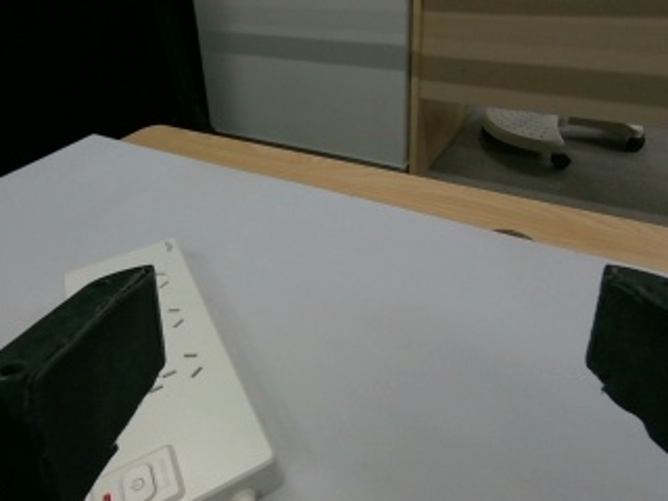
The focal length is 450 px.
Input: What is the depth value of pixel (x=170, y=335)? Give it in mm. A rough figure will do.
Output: 277
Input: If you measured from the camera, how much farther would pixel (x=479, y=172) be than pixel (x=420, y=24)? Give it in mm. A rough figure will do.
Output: 364
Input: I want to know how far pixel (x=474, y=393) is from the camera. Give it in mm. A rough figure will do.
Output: 259
